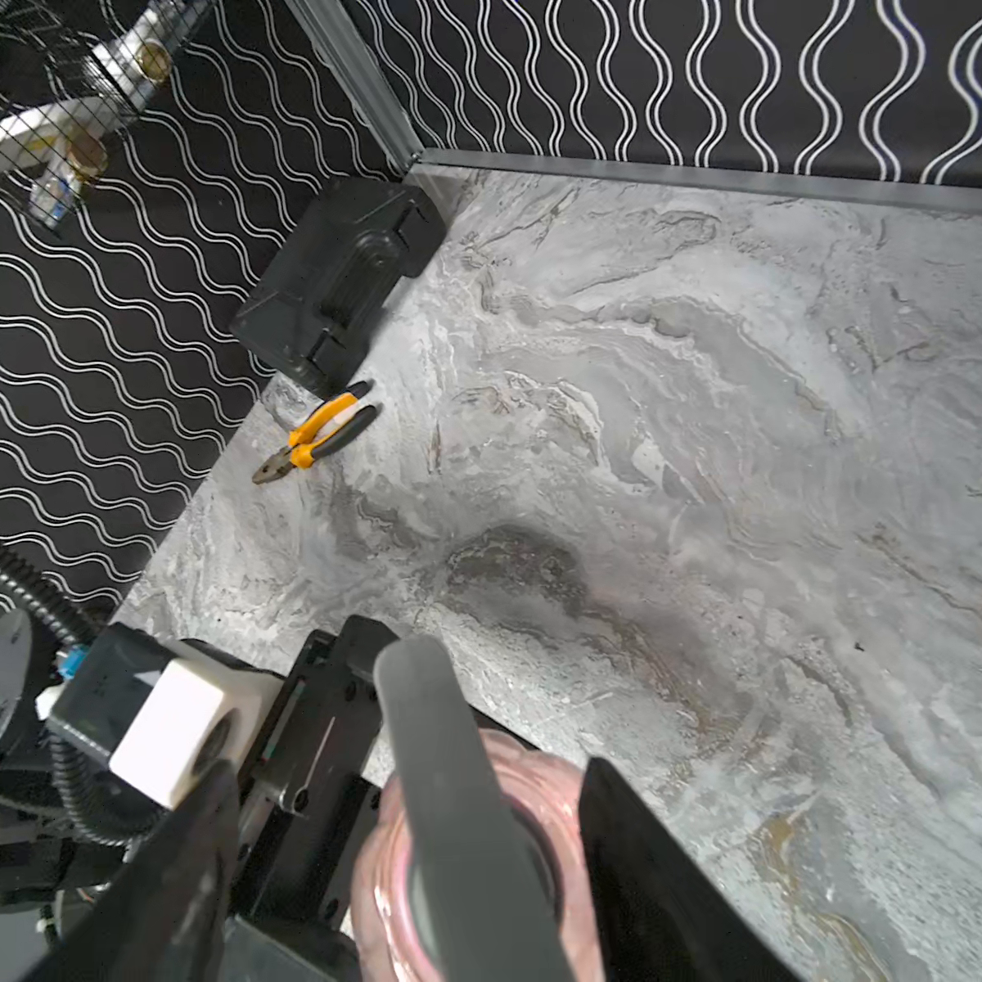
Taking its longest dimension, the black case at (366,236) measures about 9 inches.
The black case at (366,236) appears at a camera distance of 24 inches.
